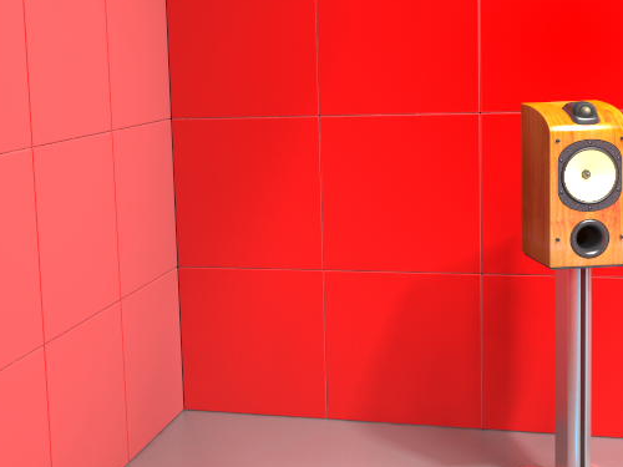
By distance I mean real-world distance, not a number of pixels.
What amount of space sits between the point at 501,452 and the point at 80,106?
1607 millimetres

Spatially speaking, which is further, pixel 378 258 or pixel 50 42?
pixel 378 258

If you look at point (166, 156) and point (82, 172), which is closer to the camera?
point (82, 172)

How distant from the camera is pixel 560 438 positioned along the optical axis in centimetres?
307

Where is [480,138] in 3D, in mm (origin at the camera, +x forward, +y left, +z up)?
(3421, -513, 291)

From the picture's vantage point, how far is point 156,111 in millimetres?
3493

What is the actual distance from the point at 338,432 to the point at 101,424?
32.1 inches

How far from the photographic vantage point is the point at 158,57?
3507 mm

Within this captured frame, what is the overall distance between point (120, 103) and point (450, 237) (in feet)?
3.62

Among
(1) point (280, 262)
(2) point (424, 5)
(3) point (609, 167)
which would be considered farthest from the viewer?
(1) point (280, 262)

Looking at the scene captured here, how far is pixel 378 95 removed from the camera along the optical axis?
346cm

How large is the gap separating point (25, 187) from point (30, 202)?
0.15 feet

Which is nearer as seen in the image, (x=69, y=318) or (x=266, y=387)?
(x=69, y=318)

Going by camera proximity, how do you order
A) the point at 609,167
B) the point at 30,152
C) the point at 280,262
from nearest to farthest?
1. the point at 30,152
2. the point at 609,167
3. the point at 280,262

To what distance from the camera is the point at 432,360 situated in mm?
3568

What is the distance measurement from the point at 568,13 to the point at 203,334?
1.55 metres

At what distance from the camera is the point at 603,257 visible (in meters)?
2.87

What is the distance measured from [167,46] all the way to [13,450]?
59.7 inches

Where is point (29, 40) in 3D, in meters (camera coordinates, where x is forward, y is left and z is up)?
(2.64, 0.69, 0.47)

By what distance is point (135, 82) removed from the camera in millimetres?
3313

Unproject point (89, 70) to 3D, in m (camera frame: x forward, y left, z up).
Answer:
(2.98, 0.61, 0.45)

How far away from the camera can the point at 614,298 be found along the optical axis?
3412 mm

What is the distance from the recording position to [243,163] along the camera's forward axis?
11.8 ft
